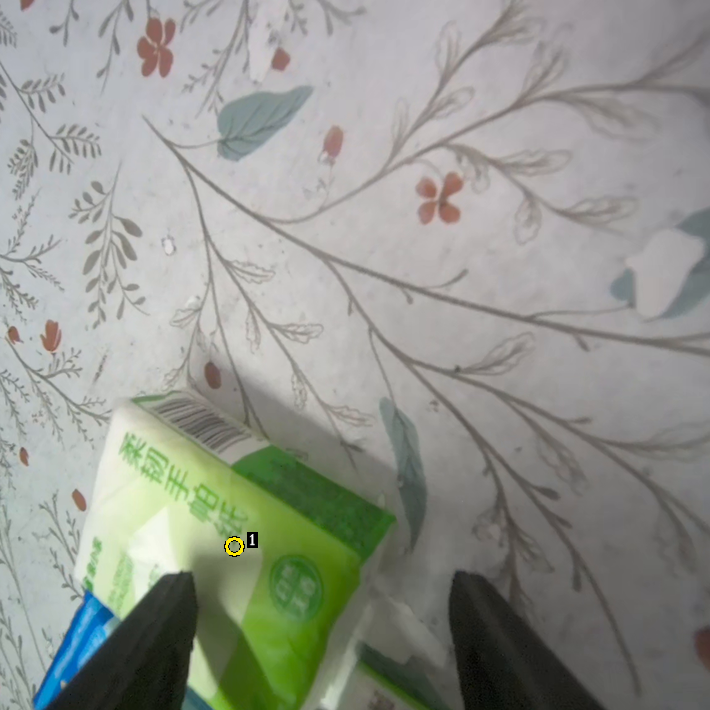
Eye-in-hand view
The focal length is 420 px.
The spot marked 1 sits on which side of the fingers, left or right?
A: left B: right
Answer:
A: left
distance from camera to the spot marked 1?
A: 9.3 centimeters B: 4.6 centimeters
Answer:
A: 9.3 centimeters
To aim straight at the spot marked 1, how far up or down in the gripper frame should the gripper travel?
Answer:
1.2 centimeters up.
